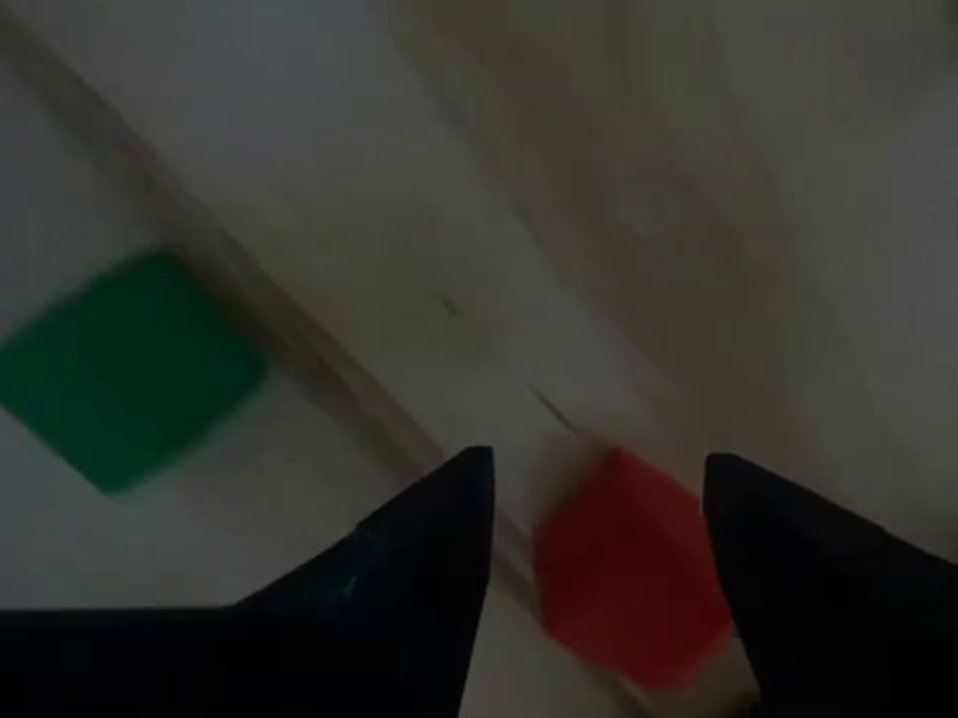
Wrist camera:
Were the wrist camera rolled upside down about its lens axis, would the green block at (114, 367) show up to the right or left of the red block at (631, 569)? Right.
If the robot must leave behind whichever item appears nearer the bottom of the photo, which of the green block at (114, 367) or the red block at (631, 569) does it take? The green block.
If the camera wanted to lean toward the green block at (114, 367), which way would it lean, right or left? Left.
If a level laser beam moves downward across the image from its top, which of the green block at (114, 367) or the red block at (631, 569) does it cross first? The green block.
Someone sees this photo directly on a screen. Which half, right or left, should they look at to find the red block at (631, 569)? Right.
